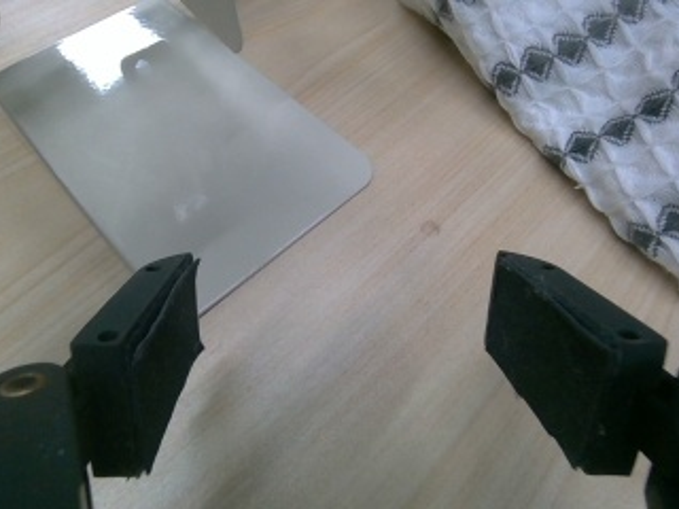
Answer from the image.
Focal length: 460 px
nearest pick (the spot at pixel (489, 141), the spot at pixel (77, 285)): the spot at pixel (77, 285)
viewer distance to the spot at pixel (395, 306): 13.8 centimetres
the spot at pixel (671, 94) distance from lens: 15.3 centimetres
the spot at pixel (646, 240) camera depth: 15.0 centimetres
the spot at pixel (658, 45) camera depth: 16.0 centimetres
